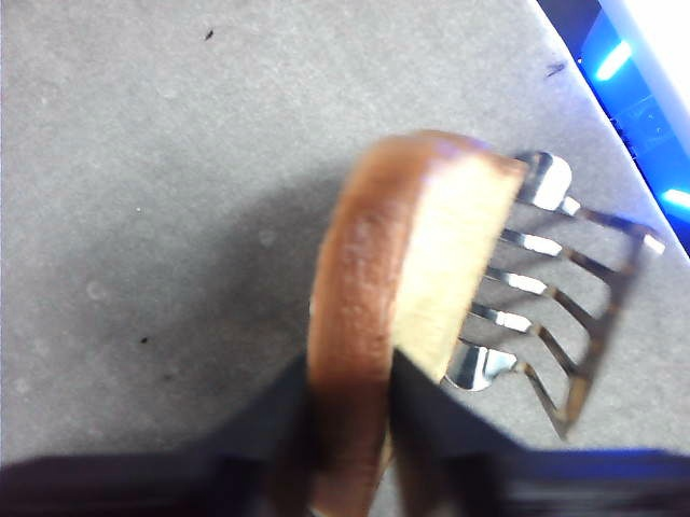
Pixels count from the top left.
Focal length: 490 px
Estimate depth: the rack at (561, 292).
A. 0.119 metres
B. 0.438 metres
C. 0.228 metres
C. 0.228 metres
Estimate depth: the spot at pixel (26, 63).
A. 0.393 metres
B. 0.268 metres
B. 0.268 metres
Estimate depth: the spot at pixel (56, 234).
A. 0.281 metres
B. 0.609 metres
A. 0.281 metres
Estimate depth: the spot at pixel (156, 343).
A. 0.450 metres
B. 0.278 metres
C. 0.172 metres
B. 0.278 metres
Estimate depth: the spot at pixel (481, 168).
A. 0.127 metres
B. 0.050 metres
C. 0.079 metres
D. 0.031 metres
A. 0.127 metres
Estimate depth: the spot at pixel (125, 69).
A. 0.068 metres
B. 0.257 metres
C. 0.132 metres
B. 0.257 metres
